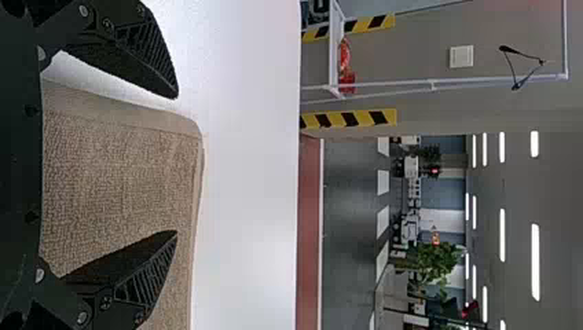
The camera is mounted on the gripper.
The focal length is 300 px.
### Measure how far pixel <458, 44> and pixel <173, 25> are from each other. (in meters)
1.965 m

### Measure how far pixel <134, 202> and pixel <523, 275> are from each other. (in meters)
7.564 m

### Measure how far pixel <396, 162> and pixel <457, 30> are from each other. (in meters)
8.577 m

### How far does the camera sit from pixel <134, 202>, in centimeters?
18.7 cm

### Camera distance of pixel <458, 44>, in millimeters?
1753 mm

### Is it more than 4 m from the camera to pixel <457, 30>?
No

